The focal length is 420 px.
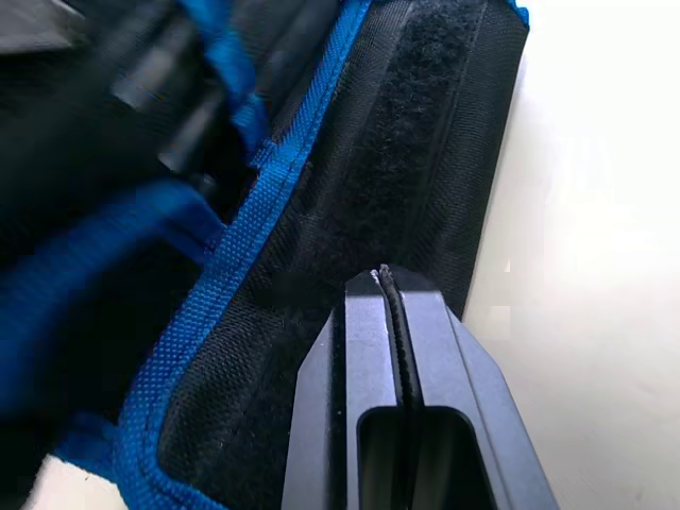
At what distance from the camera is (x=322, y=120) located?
12.1cm

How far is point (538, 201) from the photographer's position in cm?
12.1

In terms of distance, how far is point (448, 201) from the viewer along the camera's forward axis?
0.120 m

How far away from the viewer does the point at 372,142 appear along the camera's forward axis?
120 millimetres

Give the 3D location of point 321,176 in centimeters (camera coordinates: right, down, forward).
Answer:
(-0.5, -2.1, 11.5)

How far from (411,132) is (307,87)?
0.034 m

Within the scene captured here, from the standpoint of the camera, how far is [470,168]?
0.410ft

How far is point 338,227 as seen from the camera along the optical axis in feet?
0.361

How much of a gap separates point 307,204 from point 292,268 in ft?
0.060

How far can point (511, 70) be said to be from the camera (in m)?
0.140

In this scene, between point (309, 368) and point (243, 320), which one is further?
point (243, 320)

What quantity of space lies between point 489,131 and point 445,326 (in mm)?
85

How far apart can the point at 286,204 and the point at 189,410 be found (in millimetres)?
54

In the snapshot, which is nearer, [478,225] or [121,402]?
[121,402]

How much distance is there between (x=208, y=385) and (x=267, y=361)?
1.3cm

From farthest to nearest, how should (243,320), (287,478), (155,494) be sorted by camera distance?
(243,320) → (155,494) → (287,478)

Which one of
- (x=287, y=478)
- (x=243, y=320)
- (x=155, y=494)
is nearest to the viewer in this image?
(x=287, y=478)

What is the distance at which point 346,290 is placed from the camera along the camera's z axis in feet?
0.258

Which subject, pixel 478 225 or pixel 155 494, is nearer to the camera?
pixel 155 494

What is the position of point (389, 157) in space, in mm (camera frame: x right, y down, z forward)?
(14, -27, 119)

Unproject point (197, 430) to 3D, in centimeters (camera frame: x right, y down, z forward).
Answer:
(-2.9, 3.6, 8.4)

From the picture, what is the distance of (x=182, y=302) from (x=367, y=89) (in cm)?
8.1

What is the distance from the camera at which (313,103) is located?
12.2cm
